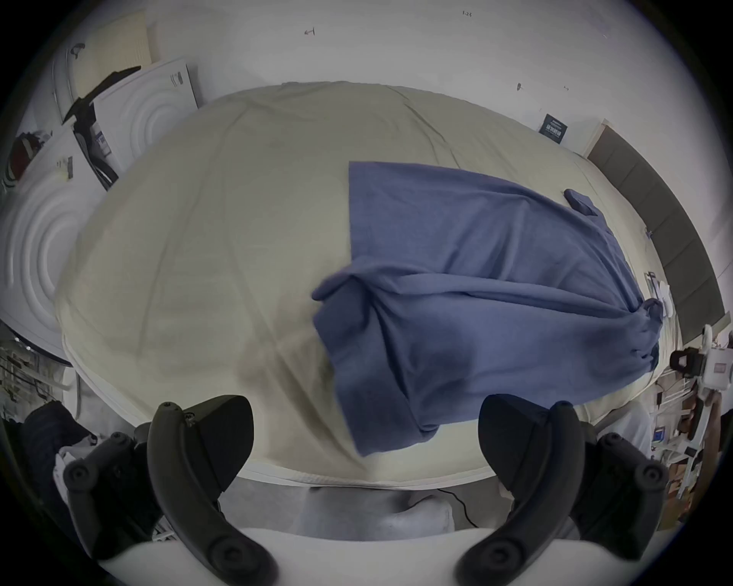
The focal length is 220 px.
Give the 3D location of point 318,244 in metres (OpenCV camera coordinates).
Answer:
(-0.047, -0.048, 0.206)

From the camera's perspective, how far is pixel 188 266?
188 mm

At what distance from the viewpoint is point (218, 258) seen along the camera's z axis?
194 millimetres

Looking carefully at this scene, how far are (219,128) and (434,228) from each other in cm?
56.5

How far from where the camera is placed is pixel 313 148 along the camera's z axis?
0.286 metres

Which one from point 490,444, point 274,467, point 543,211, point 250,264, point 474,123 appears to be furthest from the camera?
point 474,123

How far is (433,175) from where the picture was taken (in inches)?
10.63

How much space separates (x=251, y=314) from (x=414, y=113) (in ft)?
1.829

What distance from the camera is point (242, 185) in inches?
9.56

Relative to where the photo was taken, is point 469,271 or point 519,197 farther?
point 519,197

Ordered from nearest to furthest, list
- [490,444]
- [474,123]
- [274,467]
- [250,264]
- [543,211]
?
[490,444], [274,467], [250,264], [543,211], [474,123]

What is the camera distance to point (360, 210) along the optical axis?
0.750 feet

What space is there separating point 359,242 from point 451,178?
0.185 m

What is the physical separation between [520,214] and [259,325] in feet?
1.181

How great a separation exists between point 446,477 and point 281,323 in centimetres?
21.2

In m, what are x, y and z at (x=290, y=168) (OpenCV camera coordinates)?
(-0.107, -0.176, 0.260)

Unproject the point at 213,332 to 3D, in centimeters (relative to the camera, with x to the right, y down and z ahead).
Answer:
(-13.9, 3.5, 16.4)

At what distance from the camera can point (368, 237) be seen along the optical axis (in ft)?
0.699

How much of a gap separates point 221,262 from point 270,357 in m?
0.116

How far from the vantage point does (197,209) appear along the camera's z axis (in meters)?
0.224

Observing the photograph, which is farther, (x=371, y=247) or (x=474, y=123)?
(x=474, y=123)

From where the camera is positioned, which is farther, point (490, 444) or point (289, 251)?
point (289, 251)

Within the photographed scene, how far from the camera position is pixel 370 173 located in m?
0.260
